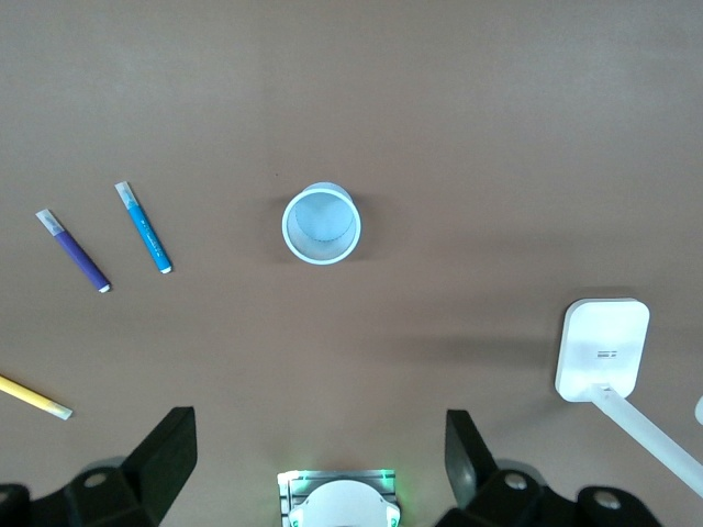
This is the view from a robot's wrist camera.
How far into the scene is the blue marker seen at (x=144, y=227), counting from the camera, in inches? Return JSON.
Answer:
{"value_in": 22.6}
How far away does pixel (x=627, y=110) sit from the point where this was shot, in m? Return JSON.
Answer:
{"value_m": 0.551}
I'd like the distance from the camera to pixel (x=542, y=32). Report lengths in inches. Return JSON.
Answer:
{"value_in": 20.5}
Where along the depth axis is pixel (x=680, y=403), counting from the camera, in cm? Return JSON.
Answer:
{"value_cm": 68.5}
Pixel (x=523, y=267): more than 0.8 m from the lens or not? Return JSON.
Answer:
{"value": false}
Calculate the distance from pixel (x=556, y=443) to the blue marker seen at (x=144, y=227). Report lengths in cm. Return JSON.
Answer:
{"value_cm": 72.4}
